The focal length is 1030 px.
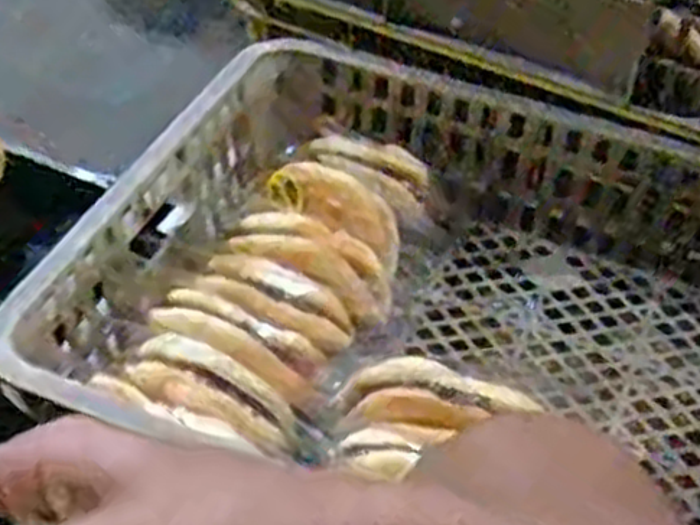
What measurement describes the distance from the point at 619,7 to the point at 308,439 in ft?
1.395

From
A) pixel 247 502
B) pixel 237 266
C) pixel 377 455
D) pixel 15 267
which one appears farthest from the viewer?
pixel 15 267

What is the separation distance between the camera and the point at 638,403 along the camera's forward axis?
32.36 inches

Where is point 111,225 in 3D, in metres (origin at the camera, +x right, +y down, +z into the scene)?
(-0.177, -0.027, 0.776)

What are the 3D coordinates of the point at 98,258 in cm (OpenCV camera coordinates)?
(-18.0, -0.2, 75.1)

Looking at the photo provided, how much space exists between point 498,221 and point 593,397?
0.654 feet

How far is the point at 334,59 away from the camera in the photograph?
35.89 inches

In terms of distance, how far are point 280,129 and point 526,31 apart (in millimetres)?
229

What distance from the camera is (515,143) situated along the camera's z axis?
90.9cm

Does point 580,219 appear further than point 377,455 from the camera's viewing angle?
Yes

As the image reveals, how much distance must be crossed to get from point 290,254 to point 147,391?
0.175 m

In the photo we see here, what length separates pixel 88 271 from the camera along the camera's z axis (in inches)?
29.26

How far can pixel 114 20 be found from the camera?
5.911ft

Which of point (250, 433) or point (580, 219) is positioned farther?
point (580, 219)

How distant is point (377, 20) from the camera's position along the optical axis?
3.127 feet

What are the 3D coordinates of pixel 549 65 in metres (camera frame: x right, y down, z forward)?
(0.175, -0.173, 0.901)

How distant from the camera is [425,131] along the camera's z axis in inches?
36.51

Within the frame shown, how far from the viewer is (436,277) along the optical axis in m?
0.908

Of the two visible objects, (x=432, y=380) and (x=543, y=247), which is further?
(x=543, y=247)

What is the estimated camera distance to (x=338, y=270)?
2.735 ft

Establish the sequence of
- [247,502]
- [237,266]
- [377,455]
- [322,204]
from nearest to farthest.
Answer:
[247,502] < [377,455] < [237,266] < [322,204]

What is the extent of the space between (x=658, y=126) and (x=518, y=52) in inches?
5.51

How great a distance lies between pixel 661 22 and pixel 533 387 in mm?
310
